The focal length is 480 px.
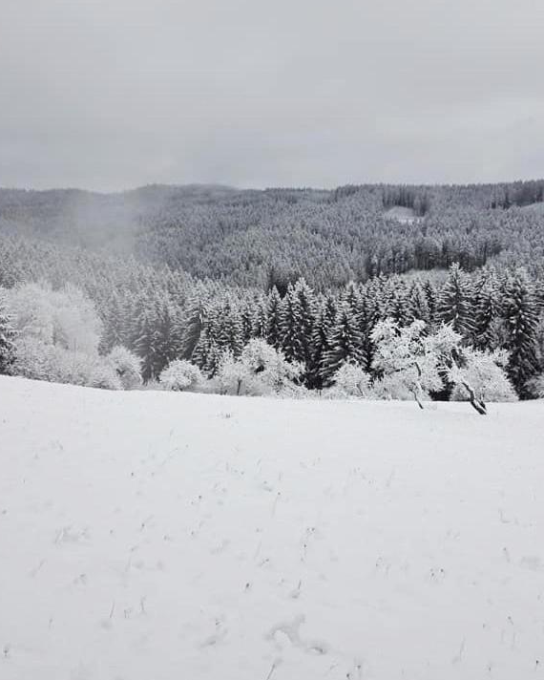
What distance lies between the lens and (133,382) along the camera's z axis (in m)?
74.6

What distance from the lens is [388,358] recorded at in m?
34.7

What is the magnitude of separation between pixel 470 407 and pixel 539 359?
3913 centimetres

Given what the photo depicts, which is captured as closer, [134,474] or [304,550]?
[304,550]

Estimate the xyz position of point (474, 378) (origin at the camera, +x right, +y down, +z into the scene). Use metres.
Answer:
(17.22, 3.26, 40.58)

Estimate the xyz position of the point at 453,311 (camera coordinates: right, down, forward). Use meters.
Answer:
(27.12, -4.23, 70.88)

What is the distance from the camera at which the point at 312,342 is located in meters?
79.9

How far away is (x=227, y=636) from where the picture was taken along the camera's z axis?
22.1 feet

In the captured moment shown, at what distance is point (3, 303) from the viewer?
1640 inches

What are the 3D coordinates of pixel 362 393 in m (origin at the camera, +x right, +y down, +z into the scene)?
(11.55, 6.85, 61.65)

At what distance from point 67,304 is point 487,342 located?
200 ft

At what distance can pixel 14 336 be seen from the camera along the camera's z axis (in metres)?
45.3

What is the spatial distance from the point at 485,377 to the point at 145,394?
3093 centimetres

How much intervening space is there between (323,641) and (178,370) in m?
63.8

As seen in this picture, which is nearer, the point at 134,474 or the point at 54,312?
the point at 134,474

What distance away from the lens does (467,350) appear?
3644cm

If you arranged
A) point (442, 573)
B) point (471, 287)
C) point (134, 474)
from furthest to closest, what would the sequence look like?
1. point (471, 287)
2. point (134, 474)
3. point (442, 573)

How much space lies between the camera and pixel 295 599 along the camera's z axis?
25.5 feet

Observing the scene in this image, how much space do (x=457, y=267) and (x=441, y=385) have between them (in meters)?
41.6

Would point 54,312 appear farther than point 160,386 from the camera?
No

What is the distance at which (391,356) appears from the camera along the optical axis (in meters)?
34.6

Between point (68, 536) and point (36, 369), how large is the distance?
41.8 m

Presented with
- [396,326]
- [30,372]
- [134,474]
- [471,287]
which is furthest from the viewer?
[471,287]
